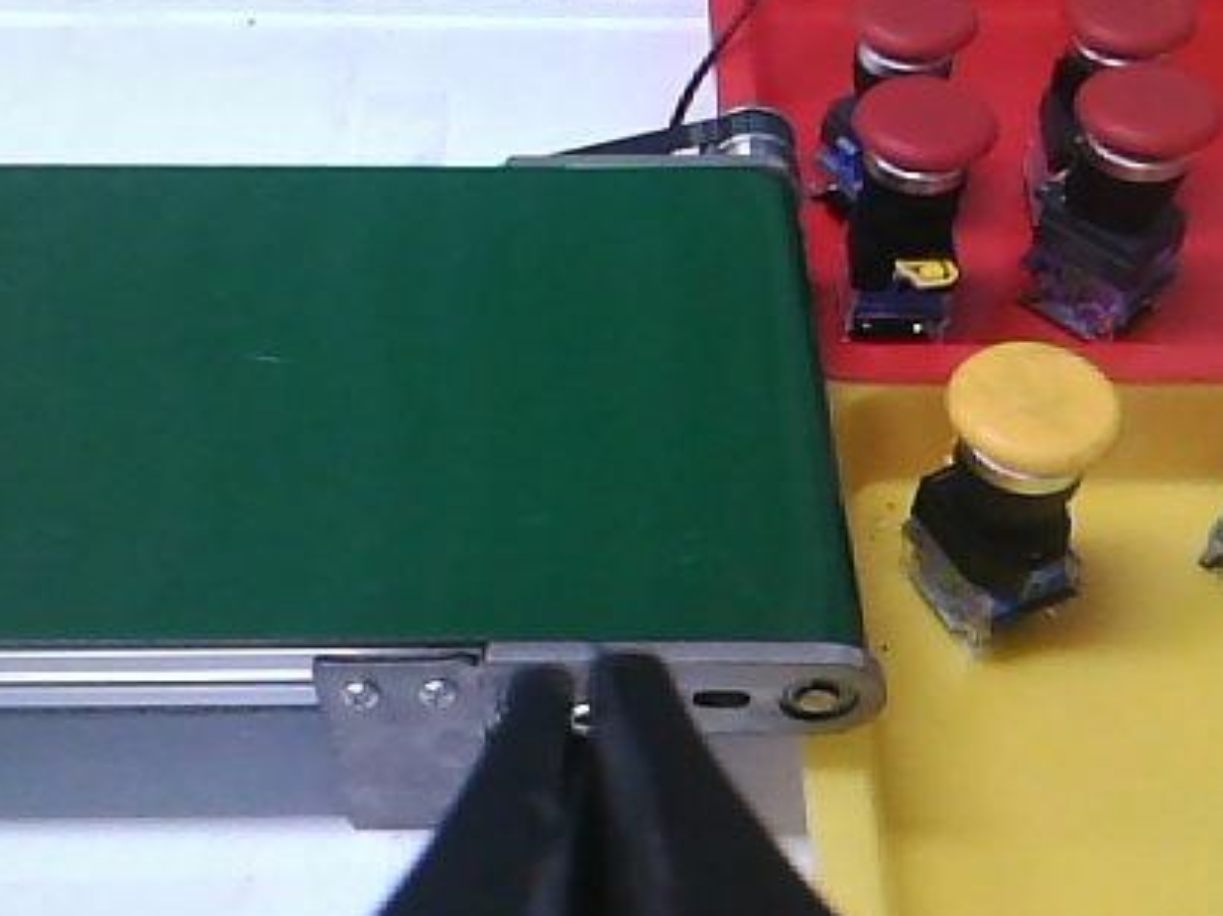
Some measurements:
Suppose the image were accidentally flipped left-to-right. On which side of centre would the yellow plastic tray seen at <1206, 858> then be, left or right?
left
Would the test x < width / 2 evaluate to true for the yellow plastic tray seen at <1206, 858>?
no
